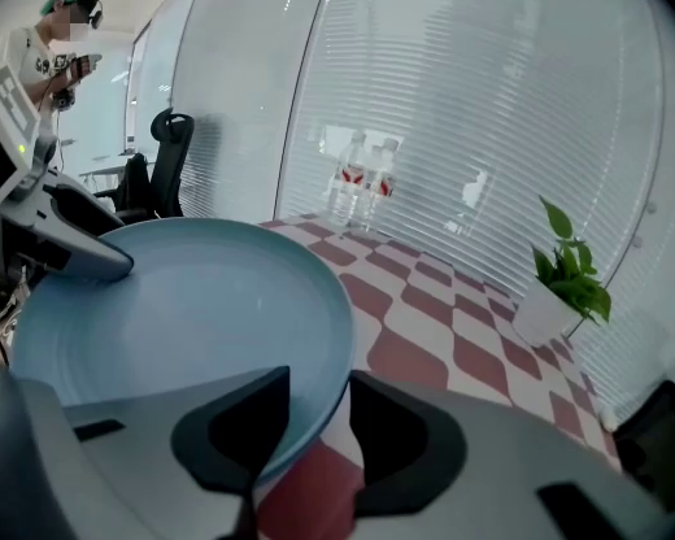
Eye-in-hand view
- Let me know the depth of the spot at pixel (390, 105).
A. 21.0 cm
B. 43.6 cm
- B. 43.6 cm
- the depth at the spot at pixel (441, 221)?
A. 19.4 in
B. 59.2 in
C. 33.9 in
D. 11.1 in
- A. 19.4 in
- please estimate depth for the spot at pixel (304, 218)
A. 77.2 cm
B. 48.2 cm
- B. 48.2 cm
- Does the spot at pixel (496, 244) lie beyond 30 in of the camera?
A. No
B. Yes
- A. No
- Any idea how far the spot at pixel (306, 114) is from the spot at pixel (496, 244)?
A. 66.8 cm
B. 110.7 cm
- A. 66.8 cm
